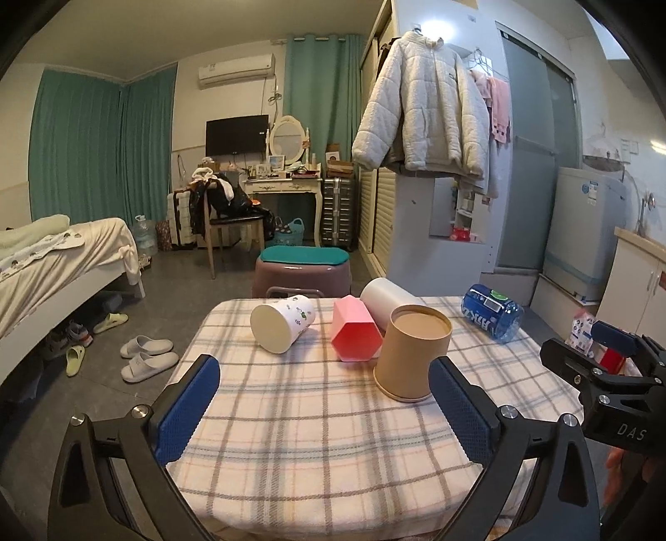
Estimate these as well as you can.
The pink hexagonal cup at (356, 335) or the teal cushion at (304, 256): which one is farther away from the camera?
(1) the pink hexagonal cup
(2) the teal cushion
2
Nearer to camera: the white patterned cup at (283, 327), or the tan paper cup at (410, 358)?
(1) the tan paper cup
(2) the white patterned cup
1
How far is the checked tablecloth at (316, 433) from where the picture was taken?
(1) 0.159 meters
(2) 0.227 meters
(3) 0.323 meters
2
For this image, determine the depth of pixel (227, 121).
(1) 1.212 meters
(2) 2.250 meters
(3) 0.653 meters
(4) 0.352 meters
2
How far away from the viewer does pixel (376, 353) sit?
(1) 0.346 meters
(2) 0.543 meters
1
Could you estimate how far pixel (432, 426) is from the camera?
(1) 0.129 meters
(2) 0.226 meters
2
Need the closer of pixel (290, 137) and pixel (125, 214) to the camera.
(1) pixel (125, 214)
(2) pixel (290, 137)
2
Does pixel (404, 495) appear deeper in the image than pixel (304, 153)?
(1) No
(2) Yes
1
